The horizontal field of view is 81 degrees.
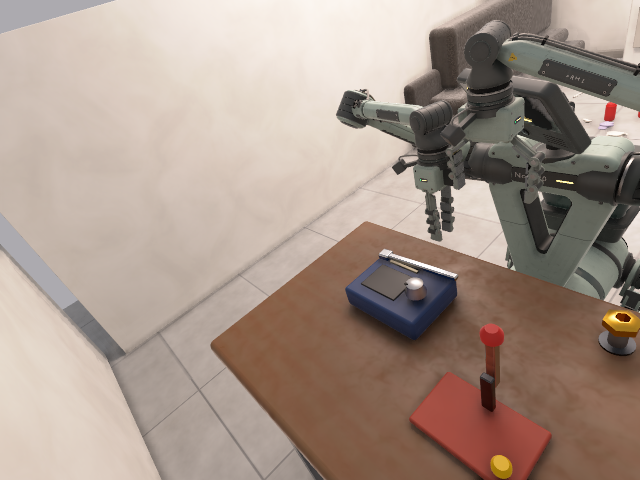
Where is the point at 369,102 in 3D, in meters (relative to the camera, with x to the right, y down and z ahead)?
(0.115, -0.320, 0.875)

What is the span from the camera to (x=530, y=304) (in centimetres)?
77.1

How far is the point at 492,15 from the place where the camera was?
318.5 centimetres

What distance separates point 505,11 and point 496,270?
3409mm

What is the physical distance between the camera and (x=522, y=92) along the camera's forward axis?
0.685m

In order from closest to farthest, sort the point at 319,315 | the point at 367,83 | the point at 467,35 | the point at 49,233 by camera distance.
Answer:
1. the point at 319,315
2. the point at 49,233
3. the point at 367,83
4. the point at 467,35

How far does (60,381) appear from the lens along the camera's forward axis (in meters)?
1.240

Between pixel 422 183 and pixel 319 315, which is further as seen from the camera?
pixel 319 315

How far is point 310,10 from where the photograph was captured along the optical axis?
2.331m

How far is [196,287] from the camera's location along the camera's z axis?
7.762ft

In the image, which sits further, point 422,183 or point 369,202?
point 369,202

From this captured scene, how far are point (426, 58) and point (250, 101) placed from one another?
5.644 ft

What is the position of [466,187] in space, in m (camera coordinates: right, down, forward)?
(1.018, -0.365, 2.612)

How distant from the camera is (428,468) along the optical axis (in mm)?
583

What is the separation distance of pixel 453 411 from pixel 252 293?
5.954 feet

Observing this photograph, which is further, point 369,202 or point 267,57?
point 369,202

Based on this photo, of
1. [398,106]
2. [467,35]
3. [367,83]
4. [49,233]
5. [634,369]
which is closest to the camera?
[634,369]

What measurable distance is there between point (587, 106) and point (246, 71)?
2766mm

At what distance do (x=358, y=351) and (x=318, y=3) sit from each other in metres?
2.319

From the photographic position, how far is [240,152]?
229.8 centimetres

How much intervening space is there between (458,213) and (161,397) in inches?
78.52

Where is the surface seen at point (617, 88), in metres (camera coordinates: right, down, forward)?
(0.366, -0.186, 0.462)

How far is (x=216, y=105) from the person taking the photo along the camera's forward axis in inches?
83.60
